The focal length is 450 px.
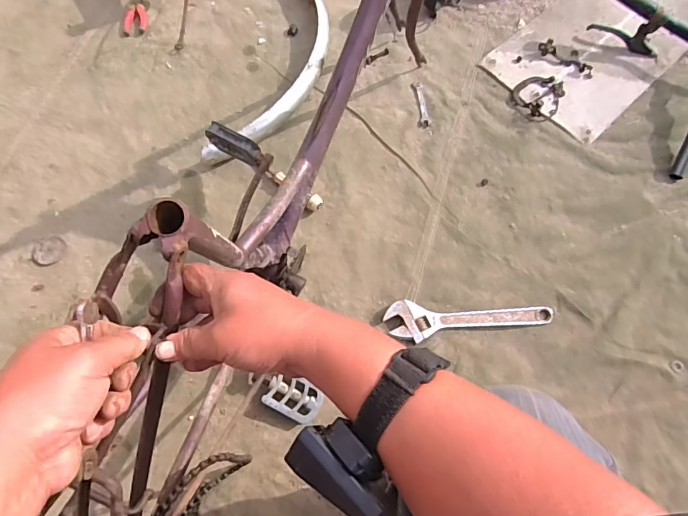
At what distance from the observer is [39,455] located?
0.250 metres

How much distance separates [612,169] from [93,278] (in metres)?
1.027

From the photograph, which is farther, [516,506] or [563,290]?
[563,290]

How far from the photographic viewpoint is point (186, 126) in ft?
3.046

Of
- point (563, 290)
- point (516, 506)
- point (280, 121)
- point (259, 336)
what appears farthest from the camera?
point (280, 121)

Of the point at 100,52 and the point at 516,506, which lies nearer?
the point at 516,506

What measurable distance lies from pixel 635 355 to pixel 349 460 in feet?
2.226

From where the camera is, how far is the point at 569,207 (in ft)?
2.831

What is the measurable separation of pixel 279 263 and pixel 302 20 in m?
0.631

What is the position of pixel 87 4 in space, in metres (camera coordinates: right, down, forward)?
(-0.594, -0.588, 1.033)

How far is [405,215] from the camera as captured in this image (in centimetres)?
85.2

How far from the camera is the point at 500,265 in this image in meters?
0.805

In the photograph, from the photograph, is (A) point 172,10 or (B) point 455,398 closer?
(B) point 455,398

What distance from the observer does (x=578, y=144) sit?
2.976 feet

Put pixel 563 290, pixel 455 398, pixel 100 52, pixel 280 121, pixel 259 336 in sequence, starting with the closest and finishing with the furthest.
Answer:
pixel 455 398 < pixel 259 336 < pixel 563 290 < pixel 280 121 < pixel 100 52

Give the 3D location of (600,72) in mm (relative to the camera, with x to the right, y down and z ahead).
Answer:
(559, -404, 969)

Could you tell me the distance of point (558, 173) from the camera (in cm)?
87.1

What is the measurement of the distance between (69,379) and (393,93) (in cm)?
85.3

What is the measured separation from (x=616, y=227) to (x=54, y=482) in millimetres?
929

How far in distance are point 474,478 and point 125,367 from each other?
0.238 m

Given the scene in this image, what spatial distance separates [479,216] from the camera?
0.851 meters

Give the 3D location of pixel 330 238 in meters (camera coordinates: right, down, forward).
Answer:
(-0.026, -0.036, 0.844)

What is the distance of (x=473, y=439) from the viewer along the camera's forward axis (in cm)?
24.1
